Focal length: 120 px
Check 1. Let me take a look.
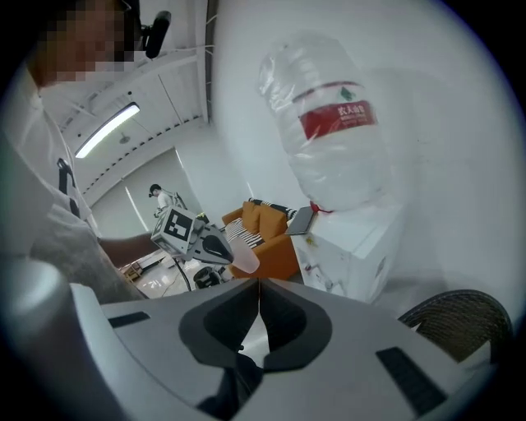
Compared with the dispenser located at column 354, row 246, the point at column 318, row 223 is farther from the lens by 12 centimetres.
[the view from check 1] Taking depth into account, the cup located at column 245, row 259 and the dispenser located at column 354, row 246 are 27 centimetres apart.
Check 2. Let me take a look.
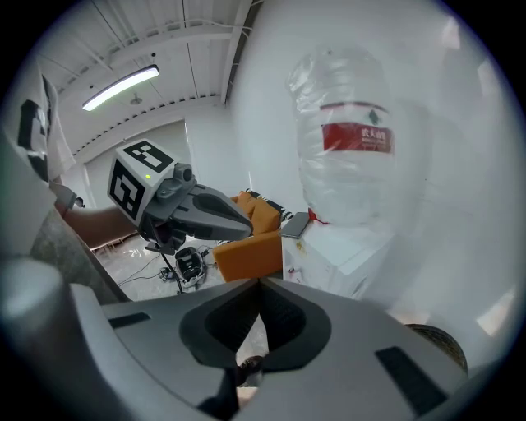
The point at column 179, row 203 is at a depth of 14 centimetres.
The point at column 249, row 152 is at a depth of 170 centimetres.
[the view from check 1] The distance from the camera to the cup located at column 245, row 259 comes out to 34 centimetres.
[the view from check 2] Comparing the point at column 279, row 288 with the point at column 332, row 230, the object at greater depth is the point at column 332, row 230.
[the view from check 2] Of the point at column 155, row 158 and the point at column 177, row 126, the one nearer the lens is the point at column 155, row 158.
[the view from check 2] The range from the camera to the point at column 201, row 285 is 113 centimetres.
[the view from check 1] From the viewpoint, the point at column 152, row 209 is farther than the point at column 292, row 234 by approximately 213 centimetres.
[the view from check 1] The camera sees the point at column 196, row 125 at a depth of 236 centimetres.
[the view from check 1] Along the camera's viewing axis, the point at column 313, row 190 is 31 centimetres out.
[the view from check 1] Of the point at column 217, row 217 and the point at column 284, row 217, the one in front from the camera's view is the point at column 284, row 217.
